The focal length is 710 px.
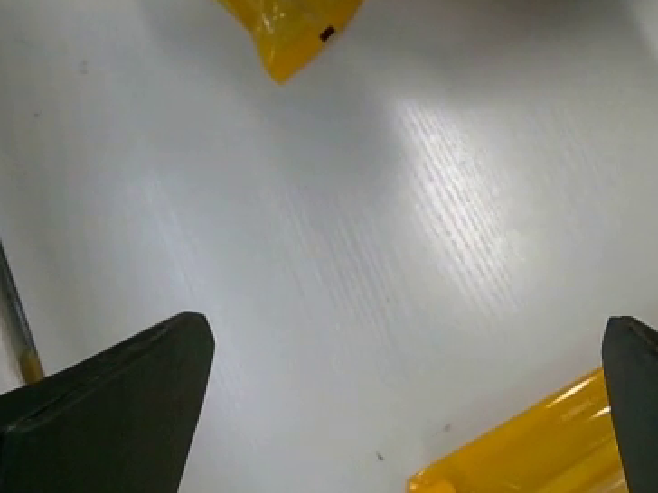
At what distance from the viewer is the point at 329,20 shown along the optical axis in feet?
1.352

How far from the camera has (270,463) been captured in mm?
383

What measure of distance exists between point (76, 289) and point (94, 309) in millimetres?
17

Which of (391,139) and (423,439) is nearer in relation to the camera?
(423,439)

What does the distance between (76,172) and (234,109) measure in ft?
0.335

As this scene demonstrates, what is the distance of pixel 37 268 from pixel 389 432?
228 mm

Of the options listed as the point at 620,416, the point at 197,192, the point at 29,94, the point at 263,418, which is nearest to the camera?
the point at 620,416

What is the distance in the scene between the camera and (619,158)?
36.5 centimetres

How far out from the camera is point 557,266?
36.3 centimetres

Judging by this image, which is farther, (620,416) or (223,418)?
(223,418)

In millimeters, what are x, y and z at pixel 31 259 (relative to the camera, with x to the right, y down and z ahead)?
(-171, 7, 442)

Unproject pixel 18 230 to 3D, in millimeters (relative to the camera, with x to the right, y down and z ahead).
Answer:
(-181, -10, 448)

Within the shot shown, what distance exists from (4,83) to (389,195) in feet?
0.842

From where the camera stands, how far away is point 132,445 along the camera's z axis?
4.68 inches

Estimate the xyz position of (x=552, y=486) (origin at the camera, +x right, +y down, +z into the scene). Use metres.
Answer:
(0.099, 0.107, 0.305)

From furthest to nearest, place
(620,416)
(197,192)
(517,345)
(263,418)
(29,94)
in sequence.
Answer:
(29,94) > (197,192) > (263,418) > (517,345) > (620,416)

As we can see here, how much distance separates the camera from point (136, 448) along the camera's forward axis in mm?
120

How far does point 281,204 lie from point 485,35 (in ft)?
0.497

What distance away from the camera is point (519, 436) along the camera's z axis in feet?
1.064

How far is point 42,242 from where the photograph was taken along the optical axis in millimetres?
442

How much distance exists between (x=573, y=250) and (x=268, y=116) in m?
0.190

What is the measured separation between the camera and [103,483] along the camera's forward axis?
10.9 cm

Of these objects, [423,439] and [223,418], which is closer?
[423,439]
